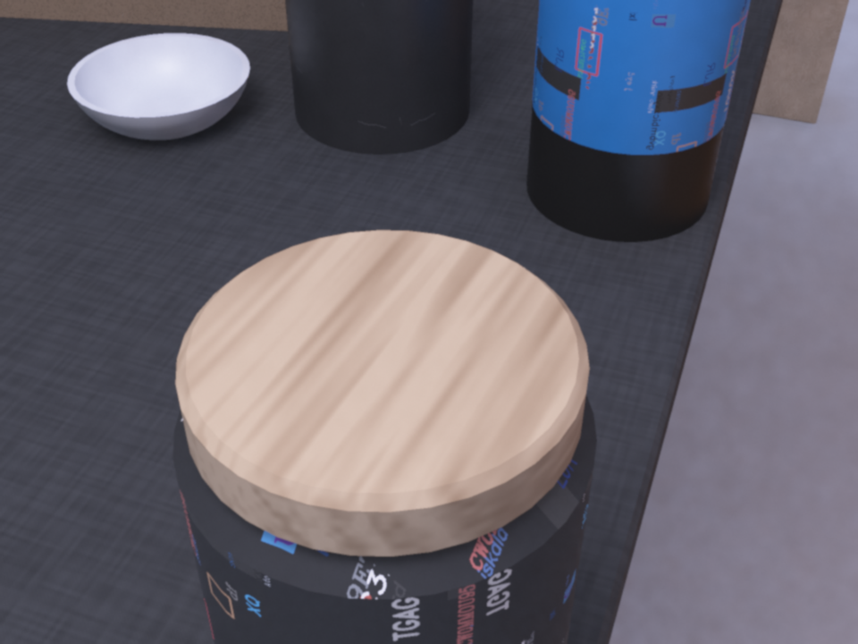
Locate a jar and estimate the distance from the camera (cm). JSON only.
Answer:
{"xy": [385, 446], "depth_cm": 17.1}

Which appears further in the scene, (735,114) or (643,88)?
(735,114)

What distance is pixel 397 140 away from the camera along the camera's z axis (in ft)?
1.529

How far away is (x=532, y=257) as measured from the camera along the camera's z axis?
16.24 inches

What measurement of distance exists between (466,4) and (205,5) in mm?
175

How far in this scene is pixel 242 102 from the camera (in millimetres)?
505

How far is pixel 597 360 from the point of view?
0.368m

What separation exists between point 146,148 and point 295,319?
306 millimetres

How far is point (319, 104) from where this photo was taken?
0.464 m

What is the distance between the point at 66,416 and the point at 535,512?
8.40 inches

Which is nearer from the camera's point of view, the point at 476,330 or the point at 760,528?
the point at 476,330

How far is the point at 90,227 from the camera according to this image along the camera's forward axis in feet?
1.400

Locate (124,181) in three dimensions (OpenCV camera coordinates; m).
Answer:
(-0.129, -0.060, 0.453)

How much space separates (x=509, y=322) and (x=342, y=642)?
0.063 m

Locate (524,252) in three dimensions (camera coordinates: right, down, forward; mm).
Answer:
(37, -27, 415)

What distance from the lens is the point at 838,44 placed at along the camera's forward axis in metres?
2.040

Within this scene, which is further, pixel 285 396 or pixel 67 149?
pixel 67 149

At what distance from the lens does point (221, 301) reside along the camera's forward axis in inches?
7.83
